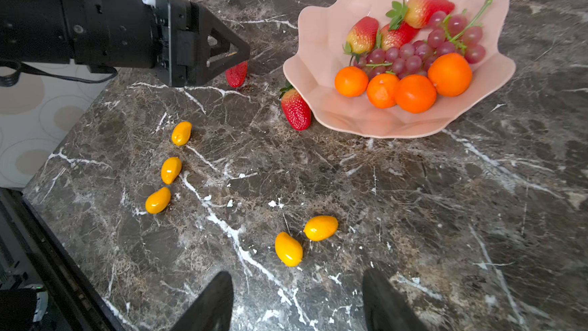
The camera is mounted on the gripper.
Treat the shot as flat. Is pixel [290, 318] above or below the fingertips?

In the shot, pixel [290, 318] is below the fingertips.

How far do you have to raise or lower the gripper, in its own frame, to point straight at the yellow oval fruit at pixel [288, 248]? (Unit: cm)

It's 11.6 centimeters down.

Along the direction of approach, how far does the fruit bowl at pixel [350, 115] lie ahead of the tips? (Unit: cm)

About 21.7 centimeters, forward only.

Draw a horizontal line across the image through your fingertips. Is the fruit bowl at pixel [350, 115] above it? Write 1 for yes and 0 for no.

1.

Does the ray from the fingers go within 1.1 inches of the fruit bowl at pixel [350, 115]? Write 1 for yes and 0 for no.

0

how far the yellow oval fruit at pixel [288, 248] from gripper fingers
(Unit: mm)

I estimate 166 millimeters.

